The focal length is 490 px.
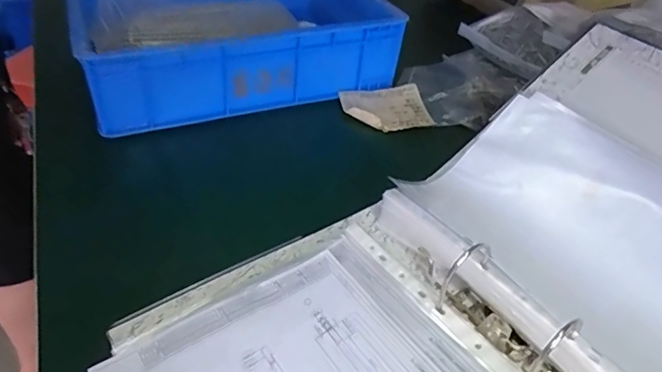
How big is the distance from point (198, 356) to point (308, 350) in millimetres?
80

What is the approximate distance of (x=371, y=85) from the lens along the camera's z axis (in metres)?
0.68

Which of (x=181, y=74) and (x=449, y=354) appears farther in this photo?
(x=181, y=74)

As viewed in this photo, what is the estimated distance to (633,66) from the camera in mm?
539

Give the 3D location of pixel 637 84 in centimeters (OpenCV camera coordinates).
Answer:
(32.3, -10.8, 53.0)

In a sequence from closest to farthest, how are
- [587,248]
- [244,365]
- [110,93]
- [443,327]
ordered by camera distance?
[244,365]
[443,327]
[587,248]
[110,93]

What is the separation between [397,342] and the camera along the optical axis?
0.39 m

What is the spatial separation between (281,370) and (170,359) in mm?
80

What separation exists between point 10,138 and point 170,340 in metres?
0.49

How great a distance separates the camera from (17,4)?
4.441 feet

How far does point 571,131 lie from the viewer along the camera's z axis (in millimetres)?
519

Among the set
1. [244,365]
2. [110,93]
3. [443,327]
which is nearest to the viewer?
[244,365]

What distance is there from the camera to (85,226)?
60.7cm

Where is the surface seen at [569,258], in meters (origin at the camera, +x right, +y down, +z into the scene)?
(0.214, 0.064, 0.455)

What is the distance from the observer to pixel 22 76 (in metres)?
0.96

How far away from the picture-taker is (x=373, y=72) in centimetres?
66.3

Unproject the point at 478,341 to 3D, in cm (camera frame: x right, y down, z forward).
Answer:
(11.3, 11.9, 39.0)

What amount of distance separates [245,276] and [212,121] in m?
0.23

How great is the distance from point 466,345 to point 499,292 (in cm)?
5.0

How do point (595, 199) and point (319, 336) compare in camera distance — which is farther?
point (595, 199)

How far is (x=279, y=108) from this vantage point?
62.2 cm

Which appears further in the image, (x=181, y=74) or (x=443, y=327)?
(x=181, y=74)

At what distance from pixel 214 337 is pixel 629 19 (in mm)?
588
